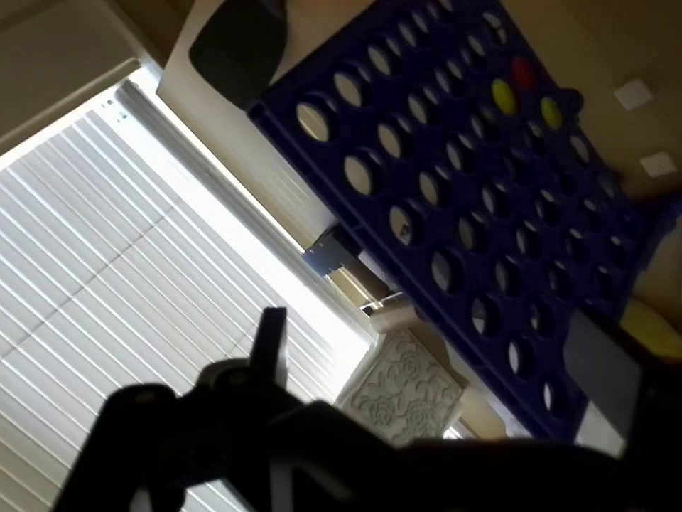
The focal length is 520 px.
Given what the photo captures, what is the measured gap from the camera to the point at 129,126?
0.746 meters

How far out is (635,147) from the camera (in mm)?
408

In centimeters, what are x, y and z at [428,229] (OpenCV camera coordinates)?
(4.5, -1.4, 27.2)

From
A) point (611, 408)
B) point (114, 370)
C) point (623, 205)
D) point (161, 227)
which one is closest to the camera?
point (611, 408)

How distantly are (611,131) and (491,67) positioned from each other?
0.465ft

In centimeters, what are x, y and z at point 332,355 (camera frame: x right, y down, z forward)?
(-1.3, 15.8, 83.0)

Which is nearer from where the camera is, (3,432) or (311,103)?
(311,103)

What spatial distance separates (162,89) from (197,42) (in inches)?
7.62

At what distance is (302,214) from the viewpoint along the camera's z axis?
0.731 metres

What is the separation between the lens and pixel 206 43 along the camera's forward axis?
1.802 ft

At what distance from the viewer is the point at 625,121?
1.310 ft

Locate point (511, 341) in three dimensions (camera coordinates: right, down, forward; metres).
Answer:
(0.093, 0.047, 0.287)

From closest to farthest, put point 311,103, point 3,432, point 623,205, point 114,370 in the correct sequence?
point 311,103 → point 623,205 → point 3,432 → point 114,370

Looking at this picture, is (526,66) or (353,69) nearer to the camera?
(353,69)

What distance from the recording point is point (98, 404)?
650 millimetres

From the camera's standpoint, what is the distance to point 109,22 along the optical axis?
725 millimetres

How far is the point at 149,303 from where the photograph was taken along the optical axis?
0.708 meters

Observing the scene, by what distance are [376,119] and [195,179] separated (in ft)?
1.832

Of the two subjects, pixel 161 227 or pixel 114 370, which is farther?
pixel 161 227

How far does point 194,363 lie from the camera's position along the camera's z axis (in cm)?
72.1

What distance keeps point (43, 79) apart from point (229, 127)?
24.4 cm

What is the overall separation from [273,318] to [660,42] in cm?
34.8

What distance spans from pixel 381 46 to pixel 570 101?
156mm
